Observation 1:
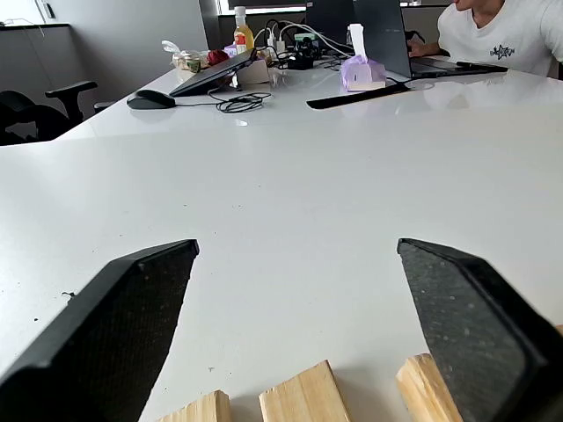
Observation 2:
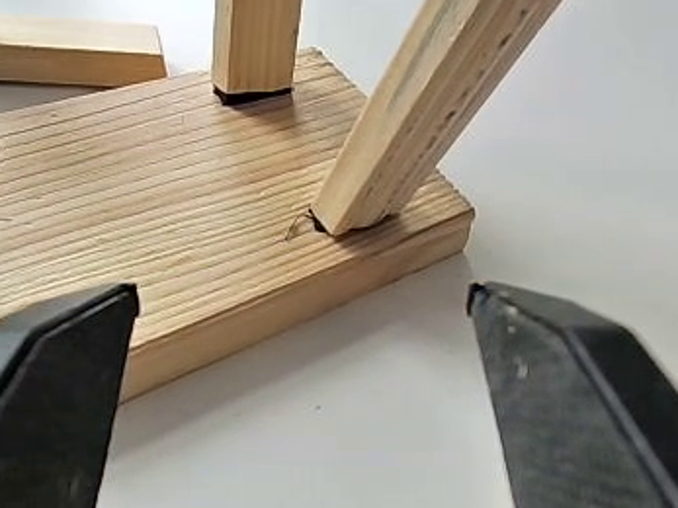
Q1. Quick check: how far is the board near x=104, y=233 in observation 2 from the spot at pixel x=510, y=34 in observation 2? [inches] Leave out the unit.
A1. 5.9

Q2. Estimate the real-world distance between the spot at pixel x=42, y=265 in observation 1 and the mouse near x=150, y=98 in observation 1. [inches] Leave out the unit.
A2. 19.6

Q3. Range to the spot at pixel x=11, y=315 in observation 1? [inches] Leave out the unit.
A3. 6.9

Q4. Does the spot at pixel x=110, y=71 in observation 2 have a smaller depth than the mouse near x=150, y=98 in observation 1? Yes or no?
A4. Yes.

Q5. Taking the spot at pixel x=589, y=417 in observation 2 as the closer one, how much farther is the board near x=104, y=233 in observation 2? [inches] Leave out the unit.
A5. 5.9

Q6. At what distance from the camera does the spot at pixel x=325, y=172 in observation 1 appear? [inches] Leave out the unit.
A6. 12.7

